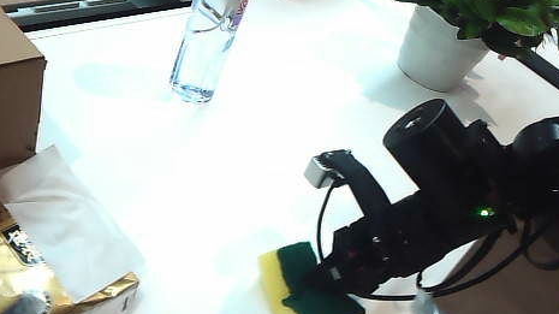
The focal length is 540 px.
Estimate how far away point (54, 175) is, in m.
0.460
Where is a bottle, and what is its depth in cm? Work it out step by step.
Location: (215, 15)
Edges: (192, 3), (241, 19)
Apparent size = √((241 − 192)² + (19 − 3)²) = 52 px
Actual size ≈ 6.0 cm
Depth = focal length × actual size ÷ apparent size = 540 × 6.0 ÷ 52 = 62.3 cm
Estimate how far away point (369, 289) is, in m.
0.478
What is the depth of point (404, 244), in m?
0.463
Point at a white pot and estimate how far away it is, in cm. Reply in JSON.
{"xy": [435, 53], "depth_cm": 91.6}
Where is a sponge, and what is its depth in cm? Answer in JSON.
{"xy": [311, 303], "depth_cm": 49.0}
